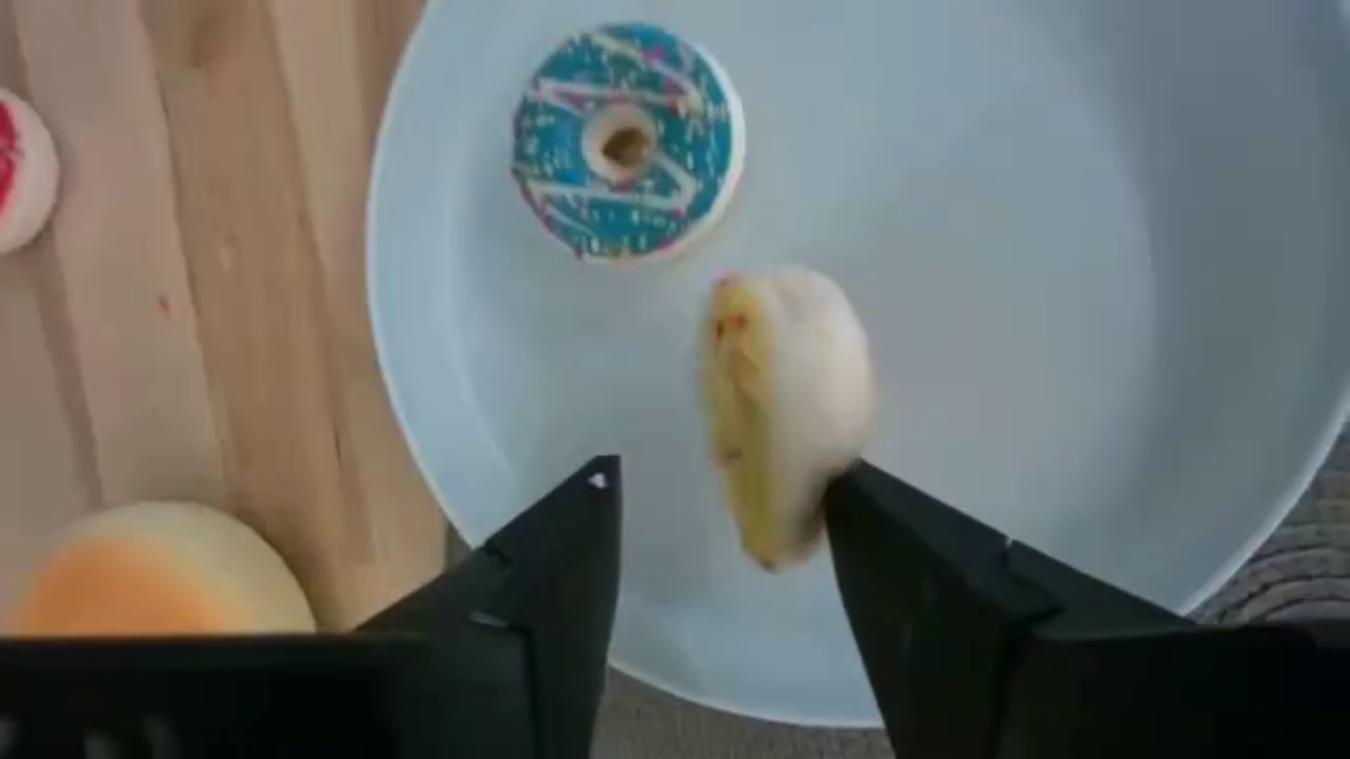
Is the small pale yellow donut located at (785,433) narrow enough for a 2.1 in grip?
Answer: yes
Which way, up or down in the image, would the small pale yellow donut located at (785,433) have to slide to end up at the blue-frosted donut located at (623,138)?
Answer: up
